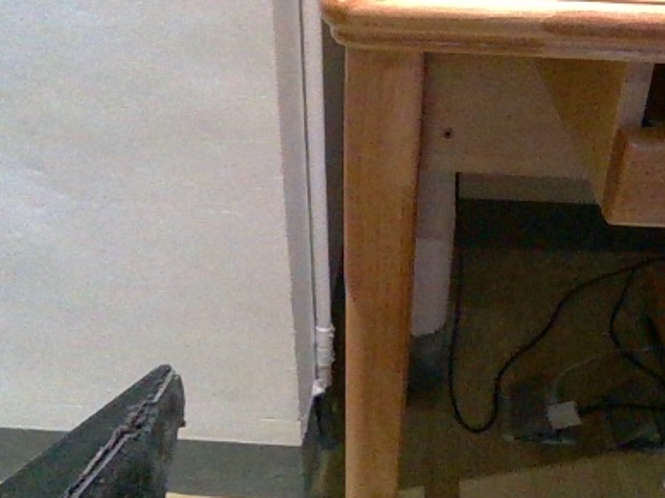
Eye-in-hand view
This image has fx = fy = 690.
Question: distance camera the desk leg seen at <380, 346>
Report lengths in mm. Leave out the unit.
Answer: 425

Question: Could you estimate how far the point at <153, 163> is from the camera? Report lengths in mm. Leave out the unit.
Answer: 715

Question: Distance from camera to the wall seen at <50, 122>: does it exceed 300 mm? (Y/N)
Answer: Y

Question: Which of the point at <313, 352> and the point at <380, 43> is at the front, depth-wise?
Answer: point at <380, 43>

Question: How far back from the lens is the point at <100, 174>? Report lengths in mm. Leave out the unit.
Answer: 727

